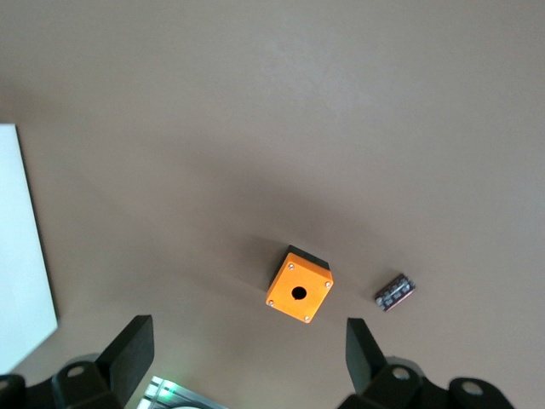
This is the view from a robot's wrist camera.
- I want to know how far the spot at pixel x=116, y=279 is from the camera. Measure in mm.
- Depth: 557 mm.
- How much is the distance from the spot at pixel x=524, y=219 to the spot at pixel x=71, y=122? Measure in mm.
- Roughly 692 mm.
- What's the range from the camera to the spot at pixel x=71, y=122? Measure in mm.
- Depth: 490 mm.
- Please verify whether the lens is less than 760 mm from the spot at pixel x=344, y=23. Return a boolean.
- True
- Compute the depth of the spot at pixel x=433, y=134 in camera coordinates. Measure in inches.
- It's 18.2 in away.
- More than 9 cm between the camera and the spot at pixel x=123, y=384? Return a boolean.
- True
